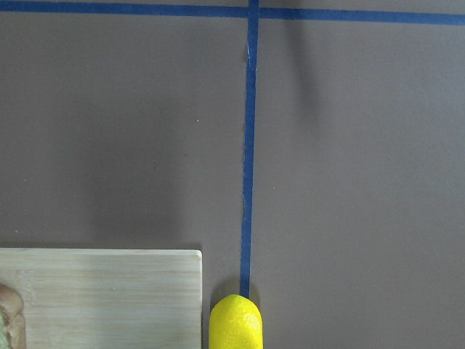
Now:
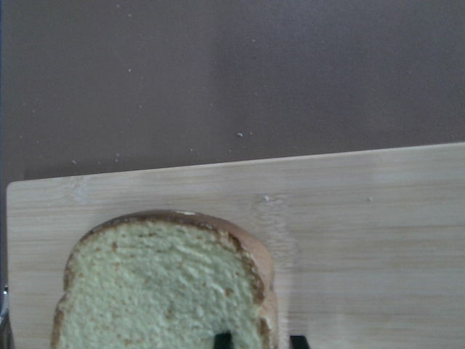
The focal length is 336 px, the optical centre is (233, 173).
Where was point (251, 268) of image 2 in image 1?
[2, 310]
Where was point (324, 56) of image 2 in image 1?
[62, 196]
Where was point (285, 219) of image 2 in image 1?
[31, 282]
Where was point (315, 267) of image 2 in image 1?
[44, 305]
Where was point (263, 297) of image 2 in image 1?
[9, 322]
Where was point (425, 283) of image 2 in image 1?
[93, 313]
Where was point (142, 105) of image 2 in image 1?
out of view
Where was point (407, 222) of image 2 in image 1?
[87, 287]
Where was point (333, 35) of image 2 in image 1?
[67, 185]
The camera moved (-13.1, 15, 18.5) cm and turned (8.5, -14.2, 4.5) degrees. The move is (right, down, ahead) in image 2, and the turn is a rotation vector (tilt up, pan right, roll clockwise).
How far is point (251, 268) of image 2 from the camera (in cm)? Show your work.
In image 1: (2, 310)
Lens distortion: small
Corrected for the turn = (2, 310) rotated by (-8.5, 14.2, -4.5) degrees = (109, 365)
Parallax in x = 109 − 251 = -142 px
Pixels from centre = 109 − 233 = -124 px
Depth = (focal length × move right − pixels from centre × move ahead) / parallax = (336 × (-13.1) − (-124) × 18.5) / (-142) = (-4401.6 − (-2294)) / (-142) = -2107.6 / (-142) = 14.8 cm
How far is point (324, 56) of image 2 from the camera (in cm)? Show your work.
In image 1: (62, 196)
Lens distortion: small
Corrected for the turn = (62, 196) rotated by (-8.5, 14.2, -4.5) degrees = (158, 252)
Parallax in y = 252 − 56 = 196 px
Pixels from centre = 252 − 173 = 79 px
Depth = (focal length × move down − pixels from centre × move ahead) / parallax = (336 × 15 − 79 × 18.5) / 196 = (5040 − 1461.5) / 196 = 3578.5 / 196 = 18.3 cm
